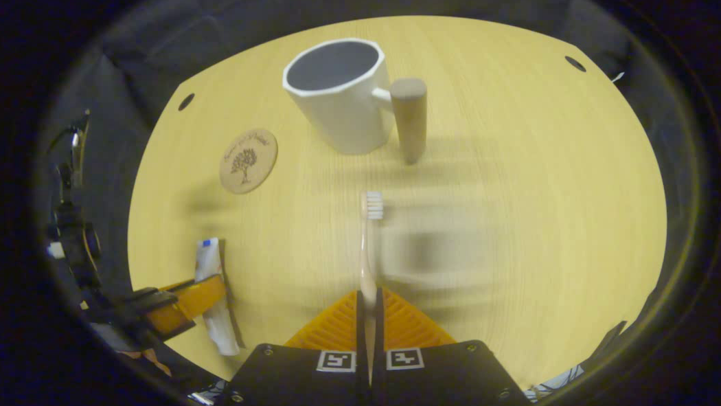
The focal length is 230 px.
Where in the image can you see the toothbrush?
[367, 244]

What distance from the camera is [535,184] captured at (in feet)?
0.526

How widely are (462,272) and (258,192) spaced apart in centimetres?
20.5

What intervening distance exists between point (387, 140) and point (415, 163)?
0.114ft

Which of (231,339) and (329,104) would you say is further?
(231,339)

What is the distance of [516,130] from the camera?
17.6 cm

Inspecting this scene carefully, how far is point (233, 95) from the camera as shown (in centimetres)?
27.2

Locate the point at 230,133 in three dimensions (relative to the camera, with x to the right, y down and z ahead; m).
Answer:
(-0.167, -0.104, 0.246)

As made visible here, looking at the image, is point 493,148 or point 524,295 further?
point 493,148

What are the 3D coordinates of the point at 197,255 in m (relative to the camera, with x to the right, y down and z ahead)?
(-0.168, 0.059, 0.182)

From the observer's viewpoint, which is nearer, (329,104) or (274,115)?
(329,104)

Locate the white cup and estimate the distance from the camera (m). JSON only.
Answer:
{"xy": [338, 102], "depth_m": 0.123}

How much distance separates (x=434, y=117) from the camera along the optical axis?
0.196 meters

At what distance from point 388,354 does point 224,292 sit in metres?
0.181

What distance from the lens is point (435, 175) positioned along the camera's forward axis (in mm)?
182

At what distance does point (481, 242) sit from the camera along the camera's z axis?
16.0 cm

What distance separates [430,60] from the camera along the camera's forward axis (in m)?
0.222

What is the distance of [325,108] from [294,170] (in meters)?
0.096

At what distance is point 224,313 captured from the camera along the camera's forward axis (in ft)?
0.545
